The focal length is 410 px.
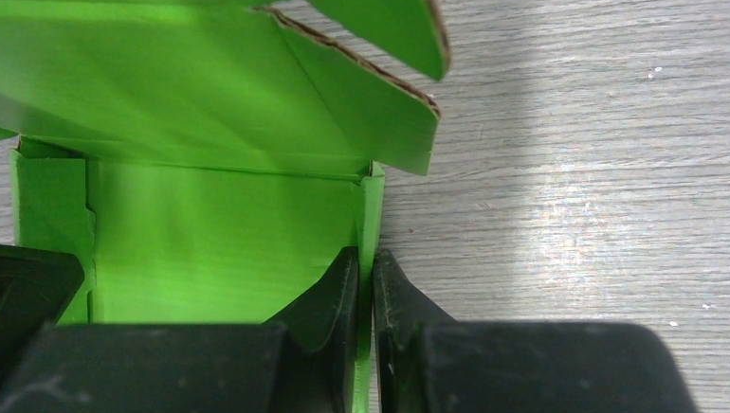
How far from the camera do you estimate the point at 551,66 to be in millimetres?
136

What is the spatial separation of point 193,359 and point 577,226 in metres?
0.139

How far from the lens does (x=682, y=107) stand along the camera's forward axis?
0.430ft

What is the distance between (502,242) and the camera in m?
0.144

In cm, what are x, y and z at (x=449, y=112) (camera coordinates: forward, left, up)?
(14.2, -3.0, 3.3)

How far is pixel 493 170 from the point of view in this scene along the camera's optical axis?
14.2cm

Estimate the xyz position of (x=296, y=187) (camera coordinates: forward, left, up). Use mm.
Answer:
(150, 25, 7)

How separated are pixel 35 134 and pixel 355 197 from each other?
0.107 meters

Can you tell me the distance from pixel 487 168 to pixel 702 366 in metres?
0.102

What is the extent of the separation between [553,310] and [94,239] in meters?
0.179

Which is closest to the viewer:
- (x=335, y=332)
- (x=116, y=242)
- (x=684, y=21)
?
(x=335, y=332)

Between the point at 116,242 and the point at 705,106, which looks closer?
the point at 705,106

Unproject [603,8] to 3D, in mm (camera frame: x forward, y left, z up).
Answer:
(131, -78, 64)

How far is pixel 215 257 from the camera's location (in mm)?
159

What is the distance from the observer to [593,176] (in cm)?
13.8

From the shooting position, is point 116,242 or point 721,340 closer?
point 721,340

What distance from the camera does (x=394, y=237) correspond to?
0.150 meters

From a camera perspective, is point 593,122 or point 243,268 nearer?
point 593,122

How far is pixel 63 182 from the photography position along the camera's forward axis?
15.3 cm

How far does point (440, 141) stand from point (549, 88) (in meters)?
0.040

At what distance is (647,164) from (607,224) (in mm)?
24

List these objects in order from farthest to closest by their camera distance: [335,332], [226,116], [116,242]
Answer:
1. [116,242]
2. [226,116]
3. [335,332]

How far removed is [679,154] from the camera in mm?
133
